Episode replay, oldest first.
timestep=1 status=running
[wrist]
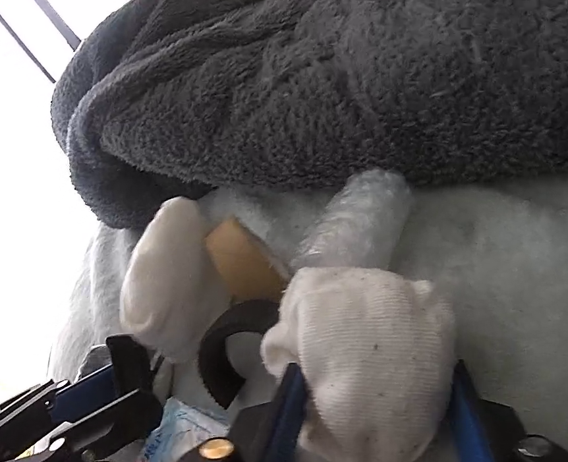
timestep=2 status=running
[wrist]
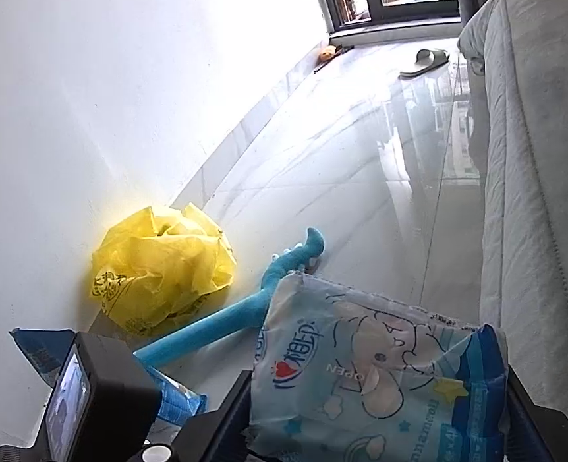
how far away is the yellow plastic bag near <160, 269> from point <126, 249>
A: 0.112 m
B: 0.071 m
A
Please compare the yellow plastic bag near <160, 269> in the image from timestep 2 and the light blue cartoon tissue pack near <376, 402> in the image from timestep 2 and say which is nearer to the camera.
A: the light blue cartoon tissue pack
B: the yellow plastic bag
A
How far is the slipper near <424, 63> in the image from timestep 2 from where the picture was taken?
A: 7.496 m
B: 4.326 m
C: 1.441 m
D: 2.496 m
C
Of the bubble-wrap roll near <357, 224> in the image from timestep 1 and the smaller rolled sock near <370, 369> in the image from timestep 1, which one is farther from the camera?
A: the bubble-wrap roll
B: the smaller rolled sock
A
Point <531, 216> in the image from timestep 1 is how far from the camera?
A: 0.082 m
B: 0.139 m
B
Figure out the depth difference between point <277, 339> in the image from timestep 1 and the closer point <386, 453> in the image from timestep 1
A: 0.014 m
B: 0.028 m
B
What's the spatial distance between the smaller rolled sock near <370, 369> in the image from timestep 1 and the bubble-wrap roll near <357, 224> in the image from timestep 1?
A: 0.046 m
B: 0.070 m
B
